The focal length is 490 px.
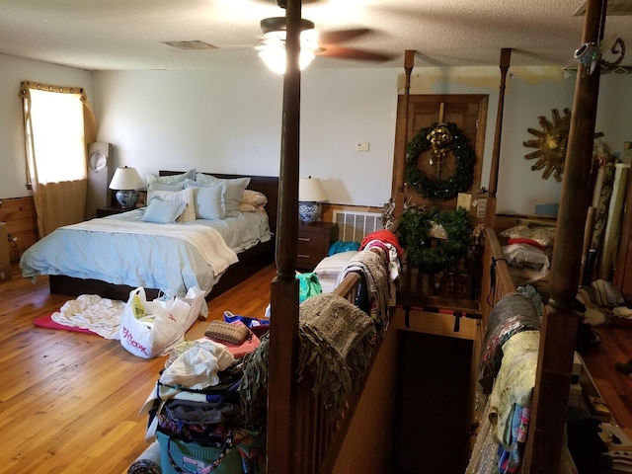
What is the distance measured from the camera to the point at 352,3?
2688mm

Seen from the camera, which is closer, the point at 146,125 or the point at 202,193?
the point at 202,193

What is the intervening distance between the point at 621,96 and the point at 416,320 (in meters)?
3.01

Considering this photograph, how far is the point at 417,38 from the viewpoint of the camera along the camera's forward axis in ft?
11.7

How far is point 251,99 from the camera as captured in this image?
5.87 meters

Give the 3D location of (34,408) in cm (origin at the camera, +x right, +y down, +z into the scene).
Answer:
(-163, 99, 282)

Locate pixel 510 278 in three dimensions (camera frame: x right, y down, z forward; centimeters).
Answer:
(89, 19, 223)

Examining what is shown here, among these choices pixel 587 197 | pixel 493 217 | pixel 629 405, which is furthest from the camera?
pixel 493 217

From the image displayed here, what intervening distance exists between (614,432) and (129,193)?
17.9ft

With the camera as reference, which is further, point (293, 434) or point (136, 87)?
point (136, 87)

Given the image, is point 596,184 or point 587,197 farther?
point 596,184

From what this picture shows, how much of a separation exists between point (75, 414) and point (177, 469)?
4.02 ft

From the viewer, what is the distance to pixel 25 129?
18.3ft

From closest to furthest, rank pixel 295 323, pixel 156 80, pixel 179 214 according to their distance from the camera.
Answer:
1. pixel 295 323
2. pixel 179 214
3. pixel 156 80

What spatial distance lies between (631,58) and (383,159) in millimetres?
2432

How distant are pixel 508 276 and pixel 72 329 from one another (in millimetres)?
3320

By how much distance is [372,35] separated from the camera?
3500 mm

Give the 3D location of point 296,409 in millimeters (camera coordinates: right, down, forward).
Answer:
(-59, 528, 1490)

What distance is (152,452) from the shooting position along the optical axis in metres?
2.12

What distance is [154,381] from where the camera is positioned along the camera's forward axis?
3.16 m

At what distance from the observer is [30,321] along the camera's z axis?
403cm

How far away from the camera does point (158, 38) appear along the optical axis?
3.90m

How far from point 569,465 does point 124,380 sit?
2770mm
